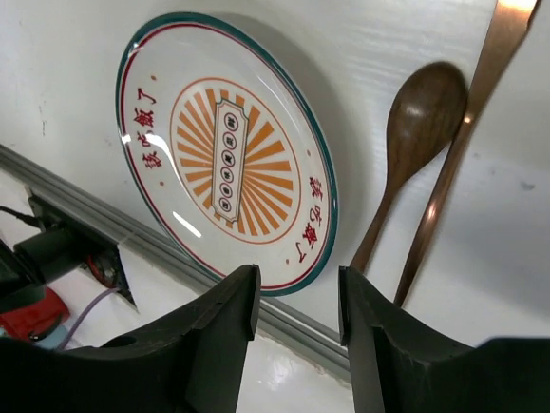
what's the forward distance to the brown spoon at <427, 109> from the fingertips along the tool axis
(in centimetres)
Approximately 6.9cm.
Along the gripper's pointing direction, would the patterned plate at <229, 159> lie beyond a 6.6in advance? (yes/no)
no
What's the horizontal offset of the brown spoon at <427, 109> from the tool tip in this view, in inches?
Just about 2.3in to the right.
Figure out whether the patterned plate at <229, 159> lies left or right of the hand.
The answer is left.
